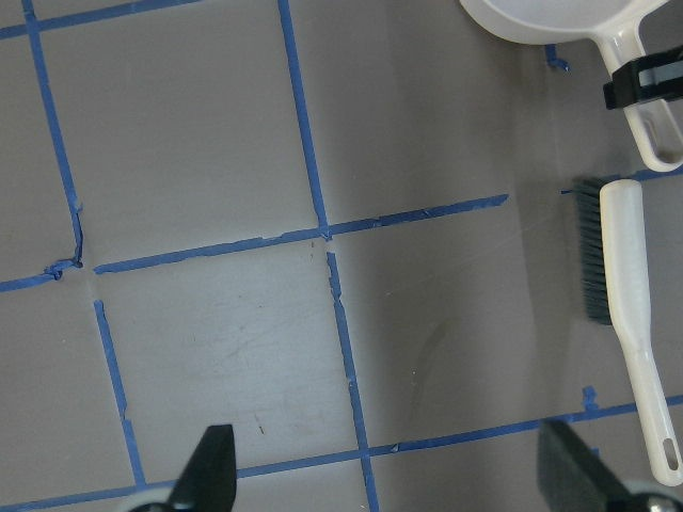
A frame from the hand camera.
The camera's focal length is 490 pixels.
Input: Give me the depth of pixel (x=179, y=158). Measure in mm.
Output: That's 486 millimeters.
Input: Looking at this photo, what's the depth of pixel (x=316, y=235) in mm?
Output: Maybe 496 millimeters.
Input: Measure the straight-line distance from pixel (x=316, y=235) to pixel (x=308, y=489). Measure in mm.
Output: I'd say 274 millimeters.
Input: Need depth of pixel (x=308, y=489) from the camera. Measure in mm.
Output: Roughly 530 millimeters from the viewpoint.
Input: How far off is pixel (x=356, y=35) from pixel (x=471, y=94) in mm?
Output: My estimate is 124 millimeters.
Input: If I'm looking through this camera, how far away is pixel (x=302, y=388) in mm?
Output: Somewhere near 516 millimeters.
